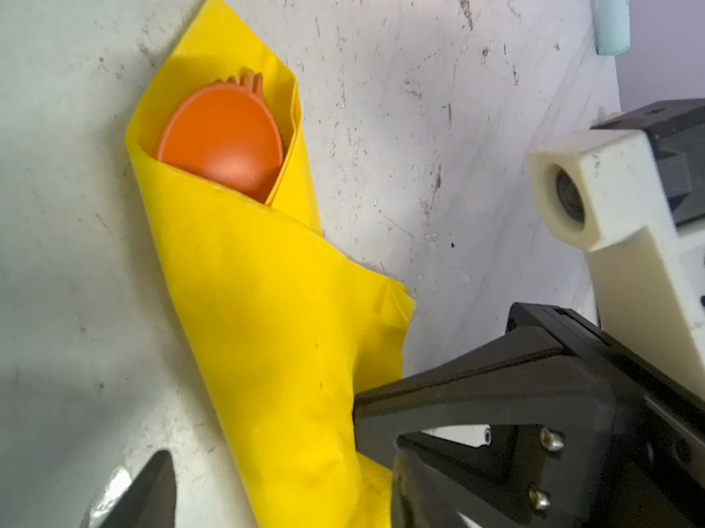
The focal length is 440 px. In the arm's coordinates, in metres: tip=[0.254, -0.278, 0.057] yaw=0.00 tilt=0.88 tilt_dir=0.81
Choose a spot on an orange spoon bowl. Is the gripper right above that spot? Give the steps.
Orange spoon bowl: pixel (220, 144)
Going straight down, the gripper lands at: (189, 432)
Offset right in the picture ≈ -0.005 m (measured in the arm's xy plane; from this camera angle, the point appears right of the landing spot)
Offset up in the picture ≈ 0.074 m
Picture right, in the arm's axes = (cos(yaw), sin(yaw)) = (cos(0.00), sin(0.00)) = (1.000, 0.000)
Picture up, in the arm's axes = (-sin(yaw), cos(yaw)) = (0.000, 1.000)
Move = offset right × picture right + offset up × picture up = -0.005 × (1.000, 0.000) + 0.074 × (0.000, 1.000) = (-0.005, 0.074) m
Target = tip + move = (0.254, -0.278) + (-0.005, 0.074) = (0.249, -0.204) m
Distance to move = √((-0.005)² + 0.074²) = 0.074 m
Lined up (within 0.02 m)? 0.074 ≥ 0.02, so no
